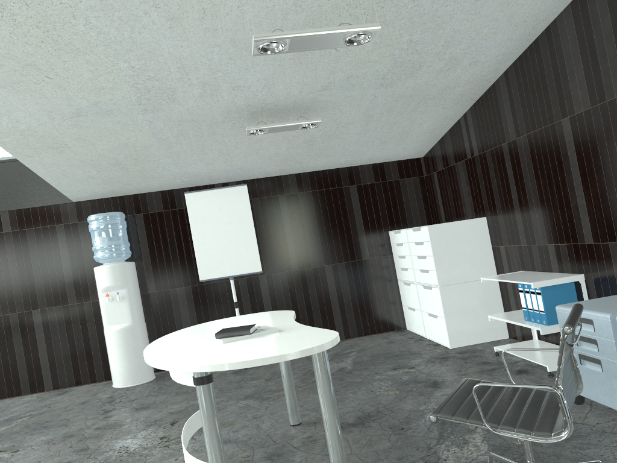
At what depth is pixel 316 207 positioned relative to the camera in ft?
20.3

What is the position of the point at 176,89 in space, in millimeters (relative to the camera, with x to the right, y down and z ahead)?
(-920, -992, 3735)

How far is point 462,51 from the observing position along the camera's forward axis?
390 centimetres

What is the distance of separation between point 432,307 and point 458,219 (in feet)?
3.47

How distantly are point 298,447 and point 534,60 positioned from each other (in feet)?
10.4

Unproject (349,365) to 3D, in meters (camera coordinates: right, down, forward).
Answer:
(0.38, 1.24, 4.96)

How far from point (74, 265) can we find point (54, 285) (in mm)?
294

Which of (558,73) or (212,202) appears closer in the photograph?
(558,73)

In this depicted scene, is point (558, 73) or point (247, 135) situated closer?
point (558, 73)

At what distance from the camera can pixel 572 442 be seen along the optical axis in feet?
8.76

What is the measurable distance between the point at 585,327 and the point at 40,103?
368 cm

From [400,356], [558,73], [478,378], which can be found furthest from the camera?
[400,356]

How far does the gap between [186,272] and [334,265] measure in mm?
1676

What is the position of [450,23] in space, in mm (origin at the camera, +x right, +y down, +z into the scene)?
(929, -1359, 3497)

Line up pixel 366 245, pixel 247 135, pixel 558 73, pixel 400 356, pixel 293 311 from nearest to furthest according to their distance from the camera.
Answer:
pixel 293 311 < pixel 558 73 < pixel 247 135 < pixel 400 356 < pixel 366 245

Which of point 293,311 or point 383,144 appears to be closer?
point 293,311

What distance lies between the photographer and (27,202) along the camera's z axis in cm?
578

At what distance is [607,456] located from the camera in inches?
97.7

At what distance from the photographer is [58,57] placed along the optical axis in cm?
312

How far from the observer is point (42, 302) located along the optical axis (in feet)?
18.9

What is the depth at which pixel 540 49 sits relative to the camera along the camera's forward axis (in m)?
3.86

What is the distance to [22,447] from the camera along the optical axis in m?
3.93

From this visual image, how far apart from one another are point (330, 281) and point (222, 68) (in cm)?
321
